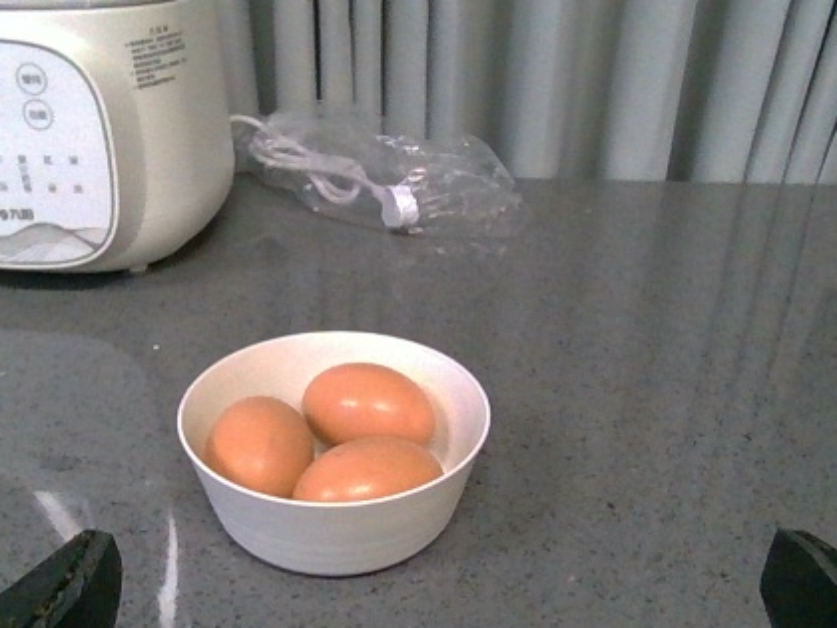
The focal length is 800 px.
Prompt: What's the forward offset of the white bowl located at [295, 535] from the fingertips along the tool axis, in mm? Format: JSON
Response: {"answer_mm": 130}

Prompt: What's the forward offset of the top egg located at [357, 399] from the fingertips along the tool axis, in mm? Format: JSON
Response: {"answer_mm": 202}

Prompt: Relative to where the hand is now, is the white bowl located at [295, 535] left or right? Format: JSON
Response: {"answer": "left"}

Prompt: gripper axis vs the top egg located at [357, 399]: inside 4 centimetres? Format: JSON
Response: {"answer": false}

